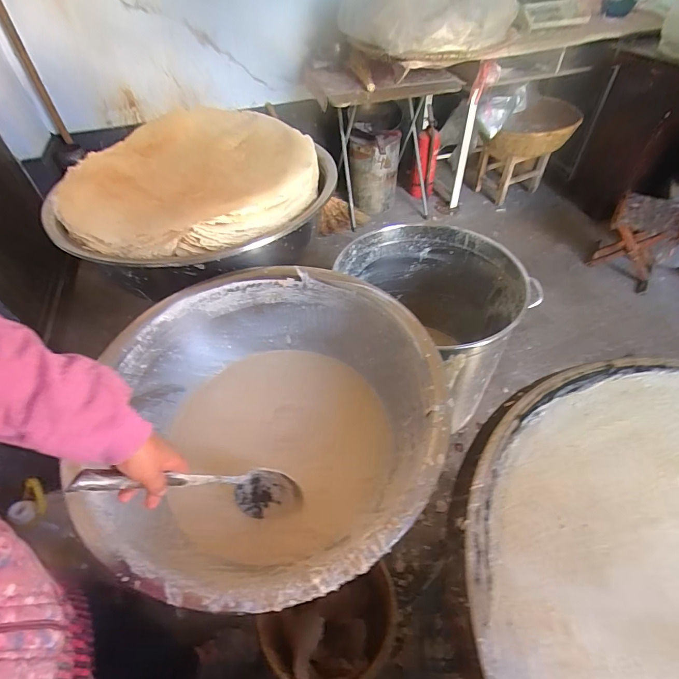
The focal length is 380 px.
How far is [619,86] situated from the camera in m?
1.894

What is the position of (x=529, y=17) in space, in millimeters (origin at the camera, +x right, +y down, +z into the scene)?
(816, -1378, 1627)

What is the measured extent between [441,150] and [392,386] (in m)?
2.096

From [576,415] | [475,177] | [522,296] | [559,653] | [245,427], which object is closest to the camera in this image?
[559,653]

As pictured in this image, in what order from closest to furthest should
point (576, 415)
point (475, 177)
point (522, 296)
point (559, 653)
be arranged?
point (559, 653), point (576, 415), point (522, 296), point (475, 177)

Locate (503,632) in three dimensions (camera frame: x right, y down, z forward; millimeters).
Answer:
(153, 273, 354)

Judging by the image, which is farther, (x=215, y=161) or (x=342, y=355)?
(x=215, y=161)

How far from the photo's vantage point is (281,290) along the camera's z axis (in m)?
0.772

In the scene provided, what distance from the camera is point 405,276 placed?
1.358 metres

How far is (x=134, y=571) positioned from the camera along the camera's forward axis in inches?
16.79

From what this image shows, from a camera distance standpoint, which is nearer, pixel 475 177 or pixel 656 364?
pixel 656 364

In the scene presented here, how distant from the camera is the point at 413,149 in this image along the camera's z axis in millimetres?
2203

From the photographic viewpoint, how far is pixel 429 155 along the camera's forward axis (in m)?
2.110

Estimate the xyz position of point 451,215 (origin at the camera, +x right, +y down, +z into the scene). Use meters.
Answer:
(0.657, -0.730, 2.233)

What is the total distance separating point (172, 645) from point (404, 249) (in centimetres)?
123.7

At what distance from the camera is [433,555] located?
102.3cm

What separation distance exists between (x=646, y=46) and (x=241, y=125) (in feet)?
5.877

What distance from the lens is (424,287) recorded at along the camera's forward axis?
1.381 m

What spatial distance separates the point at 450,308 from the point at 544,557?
3.535ft

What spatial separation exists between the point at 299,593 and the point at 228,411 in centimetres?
39.9

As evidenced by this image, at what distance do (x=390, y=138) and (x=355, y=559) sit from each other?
1941 millimetres

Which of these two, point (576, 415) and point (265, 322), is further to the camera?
point (265, 322)

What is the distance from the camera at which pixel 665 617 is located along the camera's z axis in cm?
34.9
